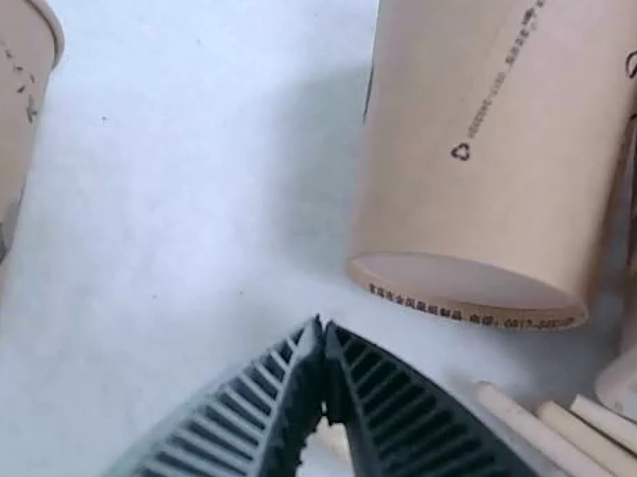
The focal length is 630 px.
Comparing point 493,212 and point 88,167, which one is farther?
point 88,167

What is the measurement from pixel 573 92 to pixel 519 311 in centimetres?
4.8

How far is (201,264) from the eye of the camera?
175 mm

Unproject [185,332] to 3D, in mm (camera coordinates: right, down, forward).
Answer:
(-35, 24, 168)

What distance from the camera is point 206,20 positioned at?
210 millimetres

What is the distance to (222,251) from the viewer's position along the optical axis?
6.91 inches

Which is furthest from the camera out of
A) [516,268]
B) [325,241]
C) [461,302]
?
[325,241]

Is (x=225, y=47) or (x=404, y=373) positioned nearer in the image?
(x=404, y=373)

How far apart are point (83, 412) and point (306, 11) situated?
0.14 metres

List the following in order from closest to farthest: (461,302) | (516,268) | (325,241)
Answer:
(516,268)
(461,302)
(325,241)

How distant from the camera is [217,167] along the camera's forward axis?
18.7 cm

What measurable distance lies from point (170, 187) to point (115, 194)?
0.02 meters

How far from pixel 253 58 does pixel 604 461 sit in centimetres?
15.1

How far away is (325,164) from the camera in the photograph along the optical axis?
18.3cm

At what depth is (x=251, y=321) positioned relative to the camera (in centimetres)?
16.6

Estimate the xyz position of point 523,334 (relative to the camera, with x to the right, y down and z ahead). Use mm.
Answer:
(52, 24, 157)

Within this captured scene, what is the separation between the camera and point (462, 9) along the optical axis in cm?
11.5

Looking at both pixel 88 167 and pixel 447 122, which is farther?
pixel 88 167

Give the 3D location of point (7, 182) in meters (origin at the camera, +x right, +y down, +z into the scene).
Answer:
(-0.075, -0.014, 0.158)

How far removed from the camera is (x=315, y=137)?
18.7 centimetres

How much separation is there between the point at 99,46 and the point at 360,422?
0.542 ft

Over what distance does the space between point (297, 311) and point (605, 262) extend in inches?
3.23

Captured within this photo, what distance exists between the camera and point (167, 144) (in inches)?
7.56
